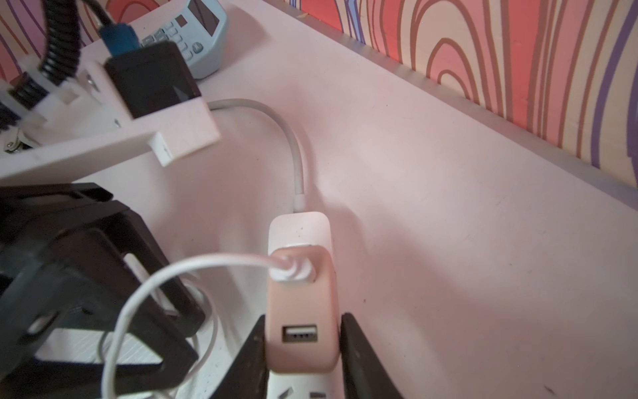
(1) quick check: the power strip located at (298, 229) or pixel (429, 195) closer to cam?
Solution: Looks like the power strip located at (298, 229).
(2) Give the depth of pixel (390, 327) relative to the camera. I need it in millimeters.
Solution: Roughly 133 millimeters from the viewpoint.
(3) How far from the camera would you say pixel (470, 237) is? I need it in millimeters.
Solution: Depth: 150 millimeters.
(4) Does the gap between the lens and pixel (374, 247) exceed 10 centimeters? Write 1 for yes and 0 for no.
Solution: 1
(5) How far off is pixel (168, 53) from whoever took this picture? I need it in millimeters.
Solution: Approximately 105 millimeters.
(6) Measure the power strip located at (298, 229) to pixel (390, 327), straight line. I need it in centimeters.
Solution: About 7.8 centimeters apart.
